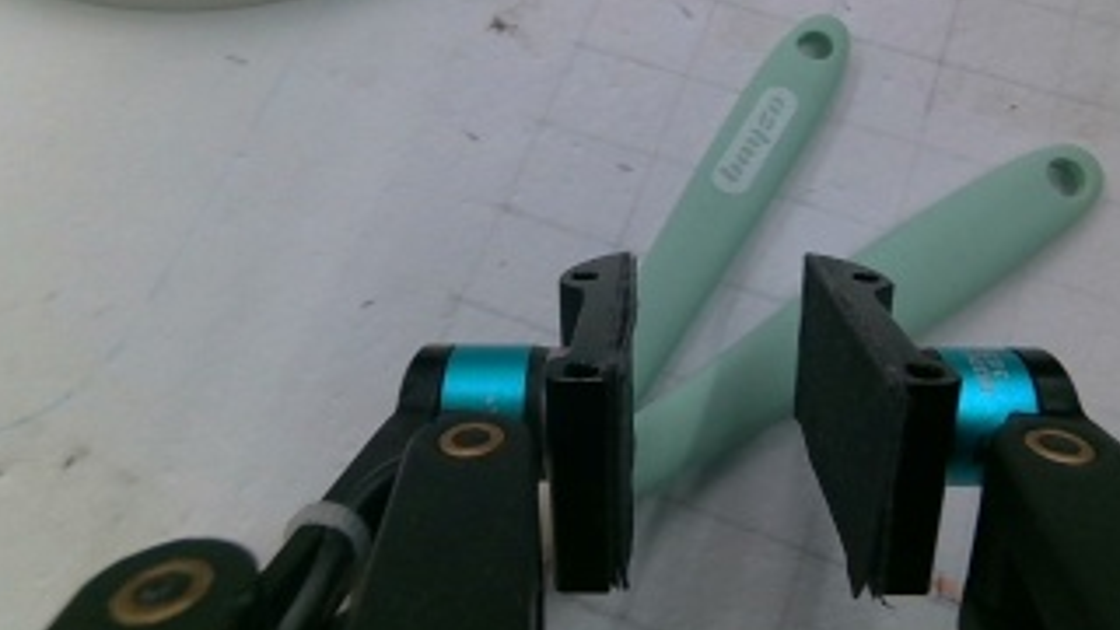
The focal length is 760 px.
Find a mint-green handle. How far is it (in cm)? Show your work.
Pixel: (771, 127)
Edges: (691, 178), (756, 220)
Size in pixels = √((756 − 691)² + (220 − 178)²) = 77 px
True size ≈ 1.4 cm
Depth = focal length × true size / size in pixels = 760 × 1.4 / 77 = 13.8 cm
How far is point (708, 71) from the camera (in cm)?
15.3
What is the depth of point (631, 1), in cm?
16.0
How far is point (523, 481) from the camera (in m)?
0.065
